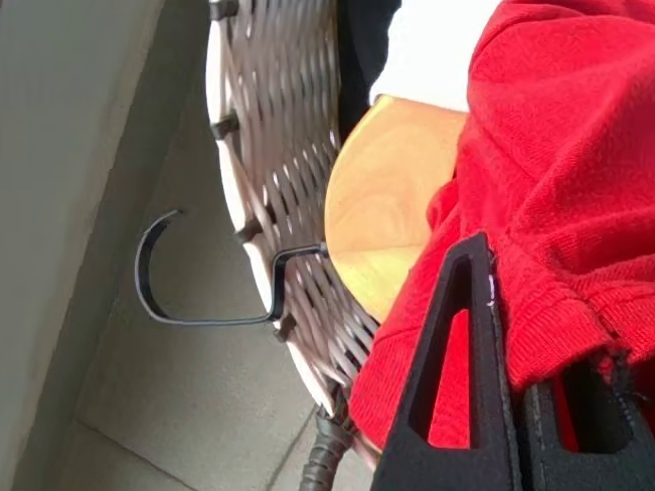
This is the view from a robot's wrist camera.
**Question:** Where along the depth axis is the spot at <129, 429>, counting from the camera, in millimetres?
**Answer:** 783mm

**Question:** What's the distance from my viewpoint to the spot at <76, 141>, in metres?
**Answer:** 0.495m

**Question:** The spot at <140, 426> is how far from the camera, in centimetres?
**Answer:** 77.6cm

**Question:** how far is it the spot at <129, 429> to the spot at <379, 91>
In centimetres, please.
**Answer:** 67.3cm

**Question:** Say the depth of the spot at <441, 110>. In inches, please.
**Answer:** 7.7in

